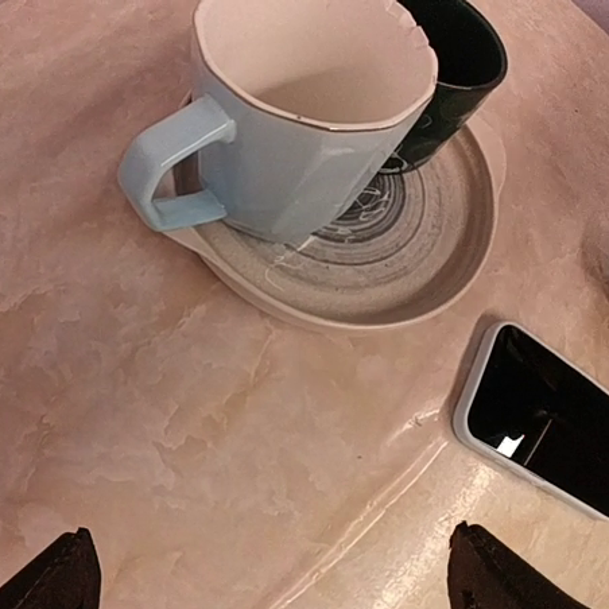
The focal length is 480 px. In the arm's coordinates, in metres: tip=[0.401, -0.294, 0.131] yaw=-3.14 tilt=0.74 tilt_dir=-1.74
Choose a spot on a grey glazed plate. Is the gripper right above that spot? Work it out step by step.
Grey glazed plate: at (408, 248)
Spot straight below the gripper: (230, 505)
Offset right in the image ≈ 0.095 m
Offset up in the image ≈ 0.128 m
Image right, in the arm's axes = (cos(yaw), sin(yaw)) = (cos(-3.14), sin(-3.14)) = (-1.000, -0.002)
Image up, in the arm's axes = (-sin(yaw), cos(yaw)) = (0.002, -1.000)
Move = offset right × image right + offset up × image up = 0.095 × (-1.000, -0.002) + 0.128 × (0.002, -1.000) = (-0.095, -0.128) m
Target = tip + move = (0.401, -0.294) + (-0.095, -0.128) = (0.306, -0.422) m
Distance to move = √((-0.095)² + (-0.128)²) = 0.159 m
Lined up (within 0.02 m)? 0.159 ≥ 0.02, so no
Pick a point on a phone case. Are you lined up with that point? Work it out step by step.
Phone case: at (460, 417)
Spot straight below the gripper: (230, 505)
Offset right in the image ≈ 0.120 m
Offset up in the image ≈ 0.038 m
Image right, in the arm's axes = (cos(yaw), sin(yaw)) = (cos(-3.14), sin(-3.14)) = (-1.000, -0.002)
Image up, in the arm's axes = (-sin(yaw), cos(yaw)) = (0.002, -1.000)
Move = offset right × image right + offset up × image up = 0.120 × (-1.000, -0.002) + 0.038 × (0.002, -1.000) = (-0.120, -0.038) m
Target = tip + move = (0.401, -0.294) + (-0.120, -0.038) = (0.281, -0.332) m
Distance to move = √((-0.120)² + (-0.038)²) = 0.126 m
Lined up (within 0.02 m)? 0.126 ≥ 0.02, so no
